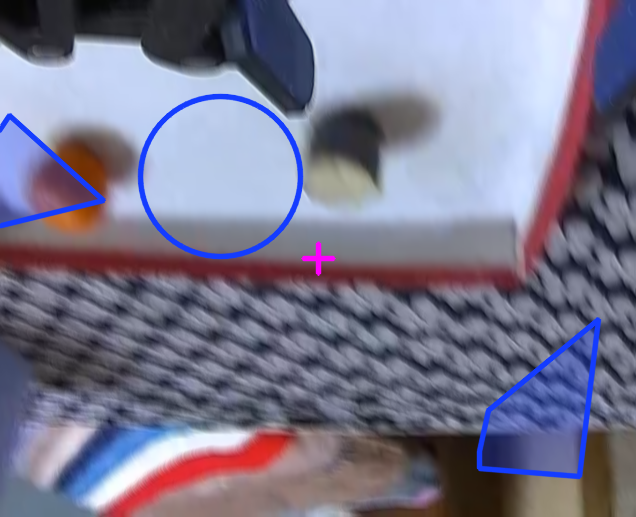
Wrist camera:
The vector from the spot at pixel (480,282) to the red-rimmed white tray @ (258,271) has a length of 111 mm.
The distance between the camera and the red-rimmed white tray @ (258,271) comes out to 355 mm.
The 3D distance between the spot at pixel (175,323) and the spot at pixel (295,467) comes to 685 mm.
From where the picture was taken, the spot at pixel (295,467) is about 1121 mm away.
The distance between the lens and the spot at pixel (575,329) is 443 mm.
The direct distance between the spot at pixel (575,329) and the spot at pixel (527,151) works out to 197 mm.
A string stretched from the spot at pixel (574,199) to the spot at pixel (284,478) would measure 986 mm.
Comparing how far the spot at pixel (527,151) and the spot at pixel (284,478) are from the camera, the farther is the spot at pixel (284,478).
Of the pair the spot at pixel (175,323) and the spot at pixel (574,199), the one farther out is the spot at pixel (175,323).
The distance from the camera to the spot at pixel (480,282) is 331 mm.
